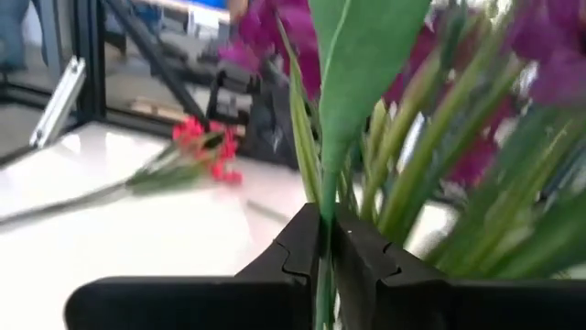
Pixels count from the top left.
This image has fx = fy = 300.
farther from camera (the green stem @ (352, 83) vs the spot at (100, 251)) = spot at (100, 251)
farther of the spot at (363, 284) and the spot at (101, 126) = spot at (101, 126)
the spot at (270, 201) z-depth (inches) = 18.0
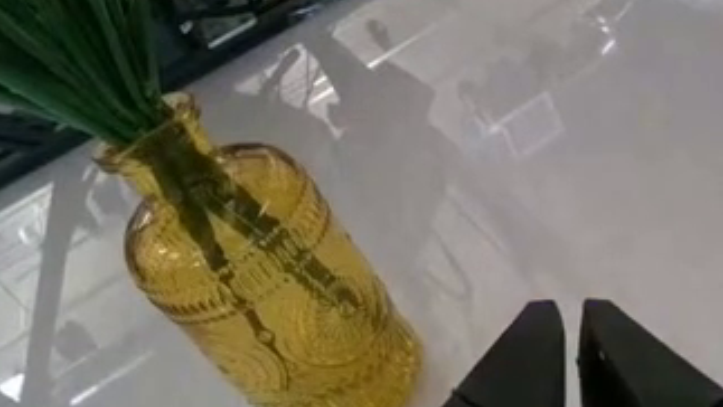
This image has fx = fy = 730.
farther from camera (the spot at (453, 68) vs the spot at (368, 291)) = spot at (453, 68)
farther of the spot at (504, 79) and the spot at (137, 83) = spot at (504, 79)
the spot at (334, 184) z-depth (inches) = 16.4
